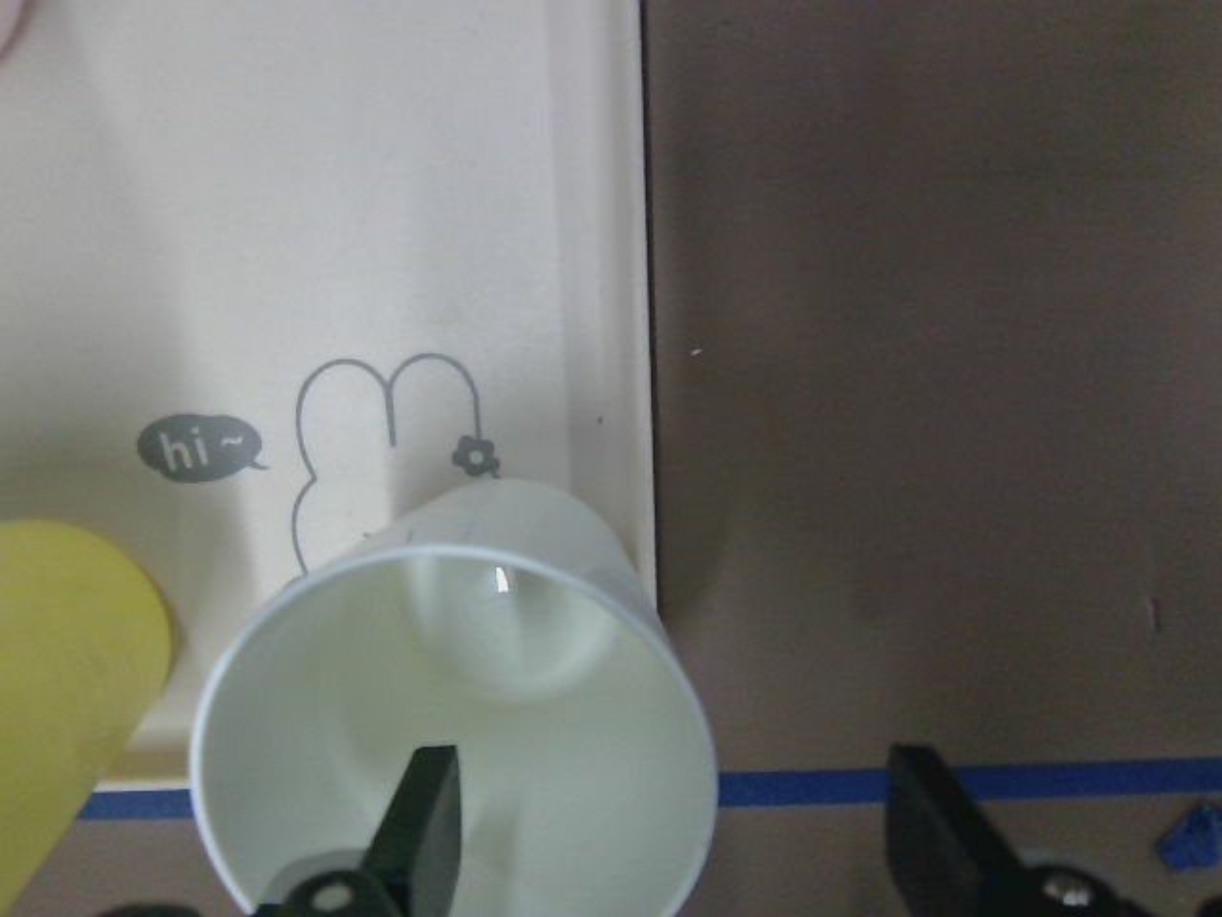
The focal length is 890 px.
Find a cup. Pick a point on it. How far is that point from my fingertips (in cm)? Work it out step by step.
Where the fingertips would meet: pixel (684, 779), depth ≈ 16.0 cm
Cup: pixel (489, 629), depth ≈ 21.4 cm
Ahead = object depth − fingertip depth = 21.4 − 16.0 = 5.4 cm
Right of the fingertips ≈ -4.3 cm
Down from the fingertips ≈ -1.7 cm
Straight-line distance = √(ahead² + right² + down²) = √(5.4² + (-4.3)² + (-1.7)²) = 7.1 cm
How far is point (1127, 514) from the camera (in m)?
0.211
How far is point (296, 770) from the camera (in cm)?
15.2
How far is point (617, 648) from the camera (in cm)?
21.0
